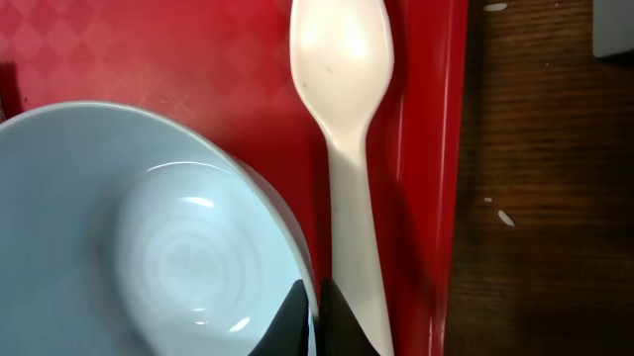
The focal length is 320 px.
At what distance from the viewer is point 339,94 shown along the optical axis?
0.101m

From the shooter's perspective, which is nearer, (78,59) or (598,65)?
(598,65)

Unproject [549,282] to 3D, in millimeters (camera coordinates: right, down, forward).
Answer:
(80, 36, 108)

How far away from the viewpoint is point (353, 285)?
10.6 cm

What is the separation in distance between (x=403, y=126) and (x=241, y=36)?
0.221 feet

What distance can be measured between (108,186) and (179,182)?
2.6cm

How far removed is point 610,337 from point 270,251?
11.7 cm

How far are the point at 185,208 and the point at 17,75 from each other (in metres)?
0.098

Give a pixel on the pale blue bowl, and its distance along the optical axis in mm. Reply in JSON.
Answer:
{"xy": [149, 246], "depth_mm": 128}

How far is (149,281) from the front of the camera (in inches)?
5.12

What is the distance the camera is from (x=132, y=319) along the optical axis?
0.131 m

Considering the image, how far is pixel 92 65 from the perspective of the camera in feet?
0.429

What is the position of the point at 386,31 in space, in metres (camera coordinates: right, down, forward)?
(0.022, -0.044, 0.097)

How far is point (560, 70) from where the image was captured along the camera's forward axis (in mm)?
101

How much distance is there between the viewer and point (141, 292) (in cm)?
13.1

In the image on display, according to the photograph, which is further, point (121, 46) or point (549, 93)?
point (121, 46)

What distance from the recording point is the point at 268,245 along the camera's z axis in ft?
0.392

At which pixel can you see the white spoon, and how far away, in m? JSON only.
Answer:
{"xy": [341, 118], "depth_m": 0.102}
